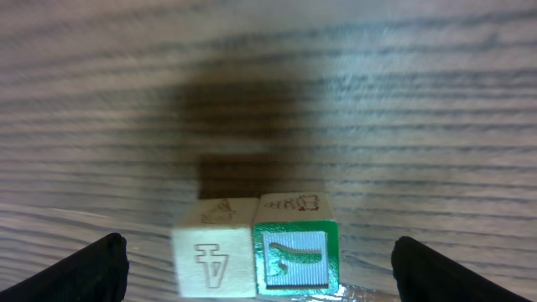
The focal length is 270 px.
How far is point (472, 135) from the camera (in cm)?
11.4
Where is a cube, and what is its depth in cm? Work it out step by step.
Location: (211, 235)
Edges: (173, 247), (252, 247)
Span in pixels = 252 − 173 = 79 px
Real span ≈ 3.0 cm
Depth = focal length × real span / span in pixels = 270 × 3.0 / 79 = 10.3 cm
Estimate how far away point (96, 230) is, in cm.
13.7
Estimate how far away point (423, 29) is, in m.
0.108
